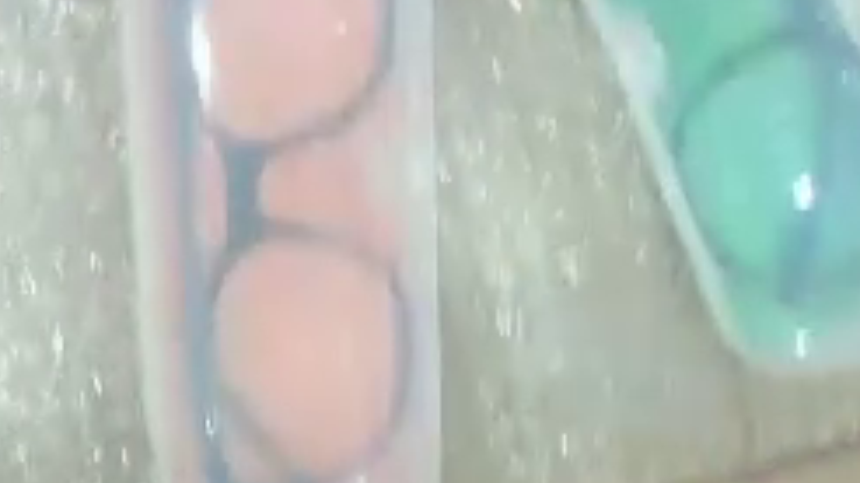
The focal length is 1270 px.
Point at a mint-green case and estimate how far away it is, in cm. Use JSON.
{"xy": [728, 12], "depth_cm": 24.3}
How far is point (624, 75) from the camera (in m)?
0.25
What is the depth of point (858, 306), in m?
0.26
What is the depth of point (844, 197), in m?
0.25
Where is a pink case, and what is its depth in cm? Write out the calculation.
Location: (281, 173)
Edge pixels: (130, 175), (431, 165)
Size in the image = sqrt((431 - 130)^2 + (175 - 165)^2) = 301 px
Actual size ≈ 6.5 cm
Distance = focal length * actual size / size in the image = 1270 * 6.5 / 301 = 27.4 cm
